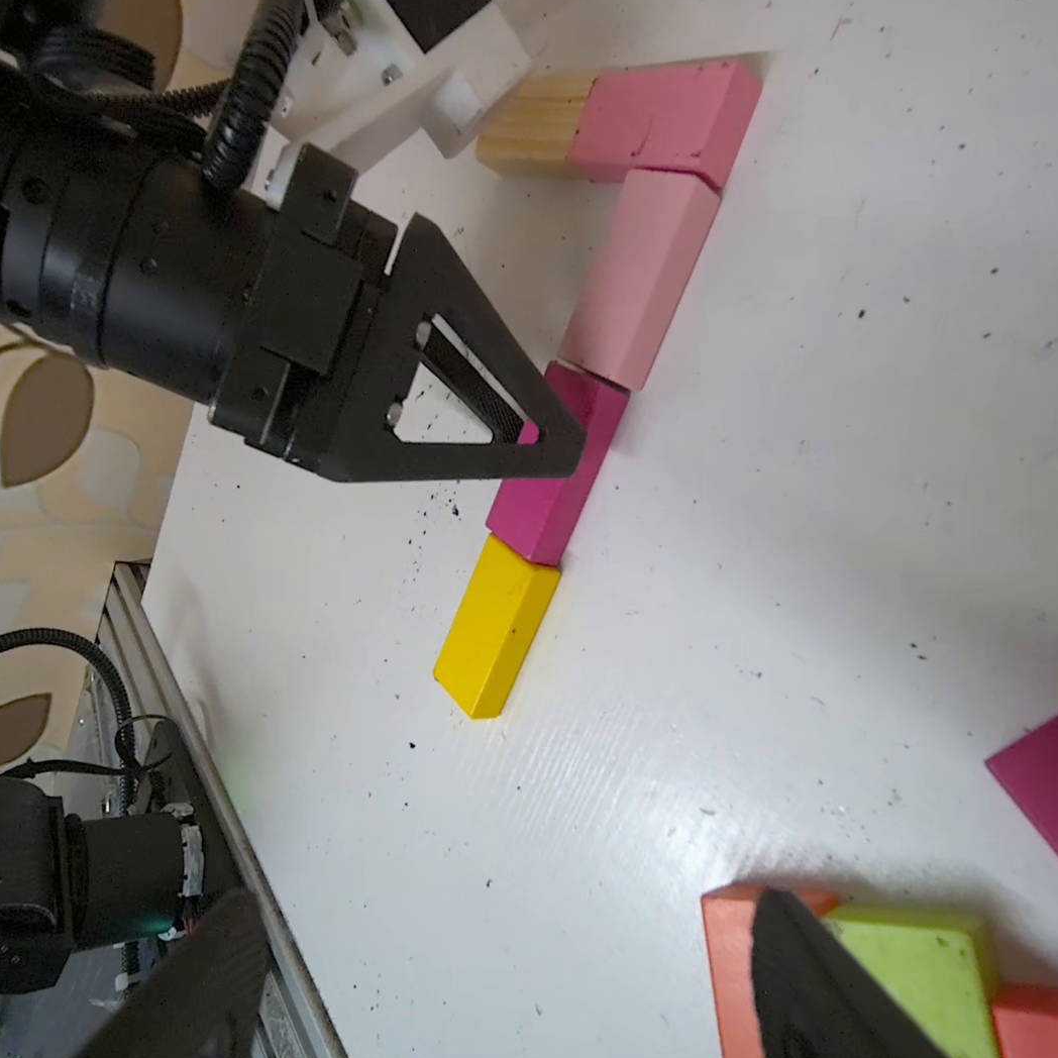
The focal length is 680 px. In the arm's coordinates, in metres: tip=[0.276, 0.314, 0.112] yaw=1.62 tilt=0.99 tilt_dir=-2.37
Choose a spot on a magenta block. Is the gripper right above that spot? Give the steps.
Magenta block: pixel (547, 503)
Going straight down, the gripper lands at: (802, 842)
Offset right in the picture ≈ -0.070 m
Offset up in the picture ≈ 0.092 m
Picture right, in the arm's axes = (cos(yaw), sin(yaw)) = (cos(1.62), sin(1.62)) = (-0.049, 0.999)
Picture up, in the arm's axes = (-sin(yaw), cos(yaw)) = (-0.999, -0.049)
Move = offset right × picture right + offset up × picture up = -0.070 × (-0.049, 0.999) + 0.092 × (-0.999, -0.049) = (-0.088, -0.074) m
Goal = tip + move = (0.276, 0.314) + (-0.088, -0.074) = (0.188, 0.240) m
Distance to move = √((-0.088)² + (-0.074)²) = 0.115 m
Lined up (within 0.02 m)? 0.115 ≥ 0.02, so no
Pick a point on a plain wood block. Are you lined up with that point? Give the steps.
Plain wood block: pixel (537, 125)
Going straight down, the gripper lands at: (802, 842)
Offset right in the picture ≈ -0.072 m
Offset up in the picture ≈ 0.228 m
Picture right, in the arm's axes = (cos(yaw), sin(yaw)) = (cos(1.62), sin(1.62)) = (-0.049, 0.999)
Picture up, in the arm's axes = (-sin(yaw), cos(yaw)) = (-0.999, -0.049)
Move = offset right × picture right + offset up × picture up = -0.072 × (-0.049, 0.999) + 0.228 × (-0.999, -0.049) = (-0.224, -0.083) m
Goal = tip + move = (0.276, 0.314) + (-0.224, -0.083) = (0.052, 0.231) m
Distance to move = √((-0.224)² + (-0.083)²) = 0.239 m
Lined up (within 0.02 m)? 0.239 ≥ 0.02, so no
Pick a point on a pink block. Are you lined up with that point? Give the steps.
Pink block: pixel (689, 115)
Going straight down, the gripper lands at: (802, 842)
Offset right in the picture ≈ -0.011 m
Offset up in the picture ≈ 0.192 m
Picture right, in the arm's axes = (cos(yaw), sin(yaw)) = (cos(1.62), sin(1.62)) = (-0.049, 0.999)
Picture up, in the arm's axes = (-sin(yaw), cos(yaw)) = (-0.999, -0.049)
Move = offset right × picture right + offset up × picture up = -0.011 × (-0.049, 0.999) + 0.192 × (-0.999, -0.049) = (-0.191, -0.020) m
Goal = tip + move = (0.276, 0.314) + (-0.191, -0.020) = (0.085, 0.294) m
Distance to move = √((-0.191)² + (-0.020)²) = 0.192 m
Lined up (within 0.02 m)? 0.192 ≥ 0.02, so no
